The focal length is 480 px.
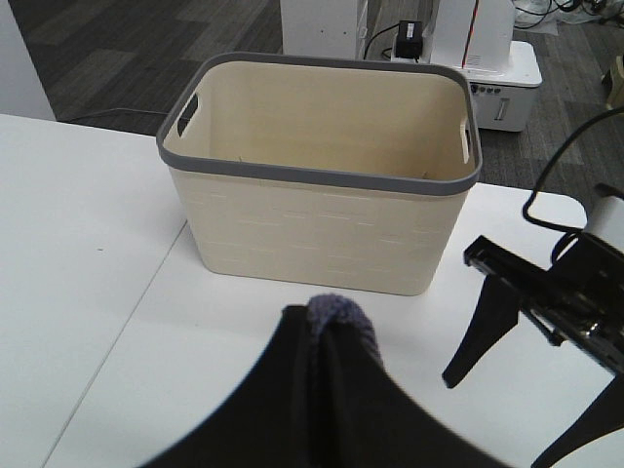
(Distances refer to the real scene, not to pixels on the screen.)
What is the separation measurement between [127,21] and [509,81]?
219.9 cm

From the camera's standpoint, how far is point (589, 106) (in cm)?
228.5

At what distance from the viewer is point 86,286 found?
25.55 inches

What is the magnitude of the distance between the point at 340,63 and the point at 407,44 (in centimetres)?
172.4

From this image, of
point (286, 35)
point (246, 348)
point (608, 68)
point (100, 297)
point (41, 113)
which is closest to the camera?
point (246, 348)

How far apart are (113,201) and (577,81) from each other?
2454mm

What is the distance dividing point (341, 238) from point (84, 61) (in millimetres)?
2466

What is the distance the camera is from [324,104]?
0.697 meters

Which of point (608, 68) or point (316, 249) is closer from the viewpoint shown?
point (316, 249)

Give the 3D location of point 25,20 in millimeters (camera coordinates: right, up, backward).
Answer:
(-1709, 1153, -2917)

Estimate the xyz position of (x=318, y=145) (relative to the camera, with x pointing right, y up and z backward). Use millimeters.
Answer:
(13, 104, -749)

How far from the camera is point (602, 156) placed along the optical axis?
203.8 cm

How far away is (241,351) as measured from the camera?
1.894 feet

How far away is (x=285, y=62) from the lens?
666 mm

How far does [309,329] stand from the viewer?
0.335ft

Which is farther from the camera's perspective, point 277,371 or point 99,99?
point 99,99

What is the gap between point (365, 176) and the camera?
1.634 ft

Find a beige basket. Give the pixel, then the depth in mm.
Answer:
(322, 175), 505 mm
